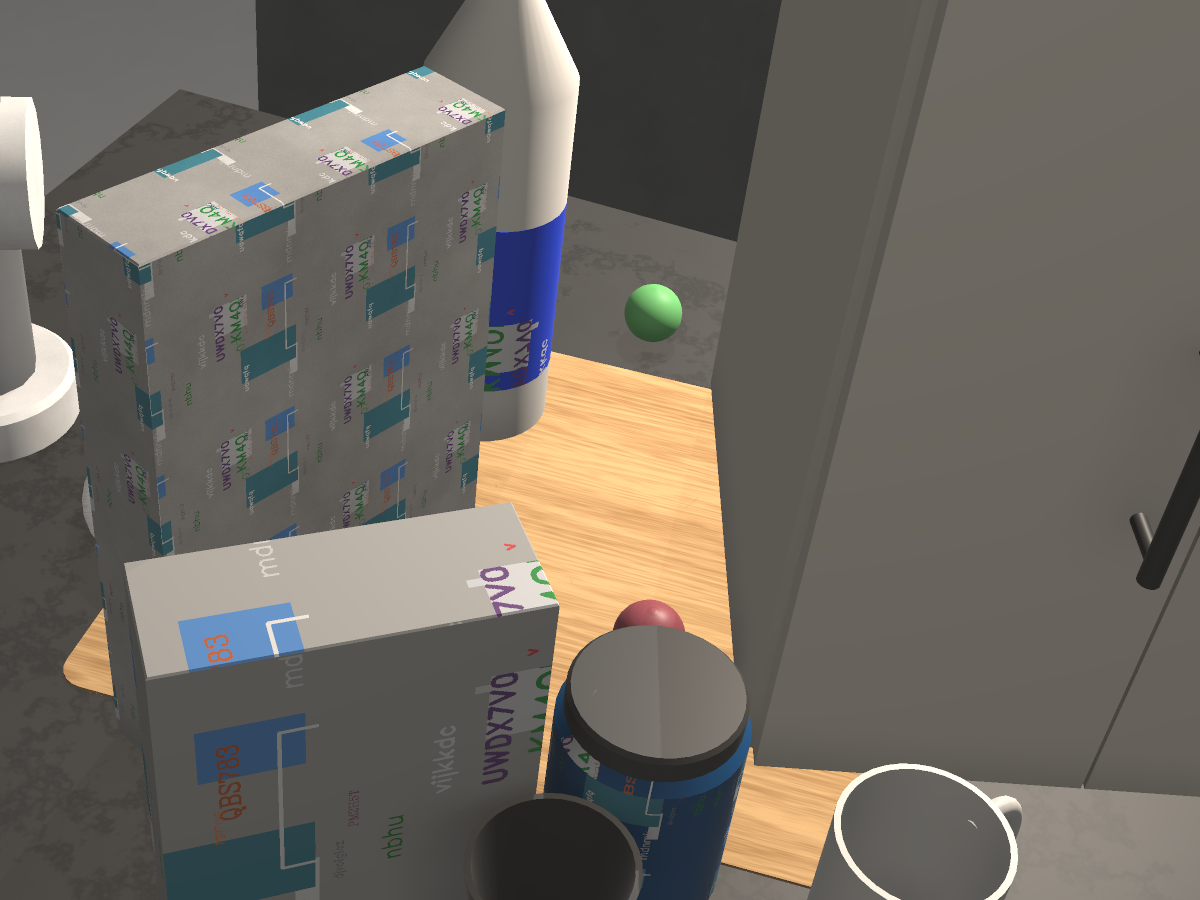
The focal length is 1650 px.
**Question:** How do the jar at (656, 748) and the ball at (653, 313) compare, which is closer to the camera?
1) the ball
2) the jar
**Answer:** 2

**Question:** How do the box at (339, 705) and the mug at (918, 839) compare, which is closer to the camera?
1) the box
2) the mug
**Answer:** 1

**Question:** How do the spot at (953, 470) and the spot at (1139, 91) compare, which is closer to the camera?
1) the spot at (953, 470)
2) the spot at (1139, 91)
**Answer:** 2

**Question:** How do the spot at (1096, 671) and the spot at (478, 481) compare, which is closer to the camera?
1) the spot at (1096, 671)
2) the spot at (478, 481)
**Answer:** 1

